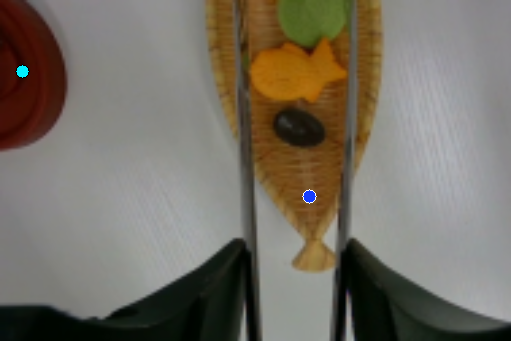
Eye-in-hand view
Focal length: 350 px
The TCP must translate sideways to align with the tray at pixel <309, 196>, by 1.1 cm right.
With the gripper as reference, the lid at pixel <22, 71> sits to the left.
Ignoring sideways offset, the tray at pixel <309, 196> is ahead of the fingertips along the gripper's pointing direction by 7.7 cm.
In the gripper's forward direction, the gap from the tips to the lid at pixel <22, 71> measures 13.6 cm.
